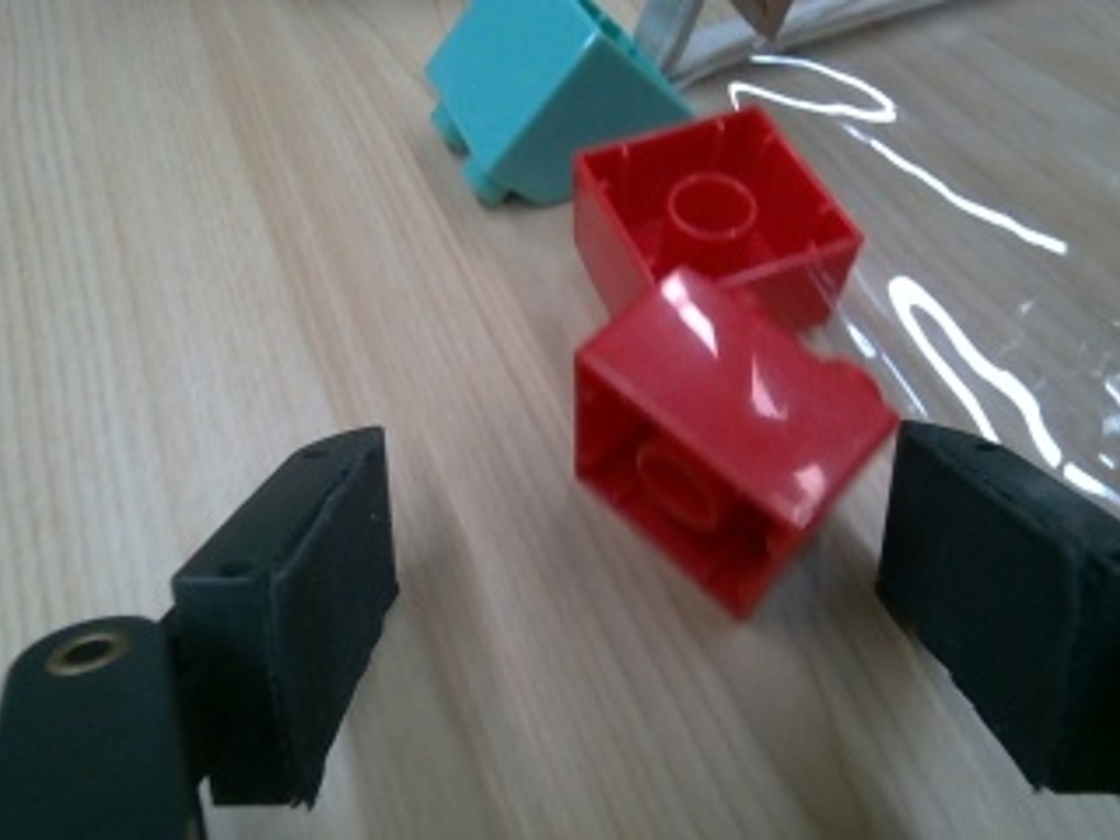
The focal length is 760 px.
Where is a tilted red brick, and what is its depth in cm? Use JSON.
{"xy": [719, 428], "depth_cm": 8.1}
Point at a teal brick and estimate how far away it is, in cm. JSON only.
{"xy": [547, 78], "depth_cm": 11.9}
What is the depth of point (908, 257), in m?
0.13
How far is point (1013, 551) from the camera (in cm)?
6.9
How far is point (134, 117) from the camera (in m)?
0.15
